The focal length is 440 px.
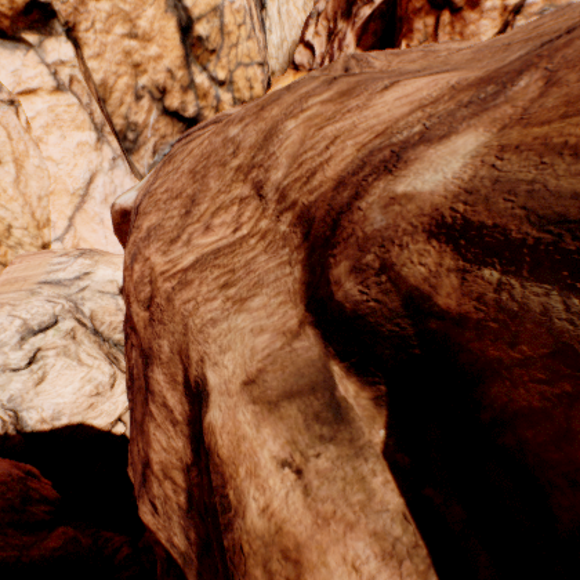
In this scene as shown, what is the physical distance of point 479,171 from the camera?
3.60 m

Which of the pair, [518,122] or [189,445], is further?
[189,445]

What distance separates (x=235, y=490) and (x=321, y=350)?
5.13 feet

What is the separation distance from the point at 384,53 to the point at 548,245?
319 inches

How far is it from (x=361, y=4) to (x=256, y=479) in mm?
30866

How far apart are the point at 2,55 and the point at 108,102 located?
530 centimetres

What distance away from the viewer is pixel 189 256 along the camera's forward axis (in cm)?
577

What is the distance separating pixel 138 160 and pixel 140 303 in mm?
22954

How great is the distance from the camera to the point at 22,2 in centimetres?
1878

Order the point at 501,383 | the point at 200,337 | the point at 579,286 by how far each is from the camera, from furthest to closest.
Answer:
the point at 200,337 > the point at 501,383 > the point at 579,286

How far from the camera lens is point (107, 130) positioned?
21734mm

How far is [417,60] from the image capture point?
29.5 feet

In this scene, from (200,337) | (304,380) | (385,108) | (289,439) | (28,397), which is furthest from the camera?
(28,397)

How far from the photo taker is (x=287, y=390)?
4221 mm

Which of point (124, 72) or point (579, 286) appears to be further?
point (124, 72)

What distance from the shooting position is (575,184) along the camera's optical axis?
3.00 metres

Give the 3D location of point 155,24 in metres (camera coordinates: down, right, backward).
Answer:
(-14.09, -7.32, -23.79)

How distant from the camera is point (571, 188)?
299cm

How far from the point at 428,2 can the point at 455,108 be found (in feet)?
76.1

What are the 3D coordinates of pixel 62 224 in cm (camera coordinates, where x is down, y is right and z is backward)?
(-309, -1085, -1997)

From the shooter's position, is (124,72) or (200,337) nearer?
(200,337)

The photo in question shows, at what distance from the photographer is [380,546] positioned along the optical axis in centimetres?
329

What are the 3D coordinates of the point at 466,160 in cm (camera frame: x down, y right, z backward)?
(-101, 137, -385)
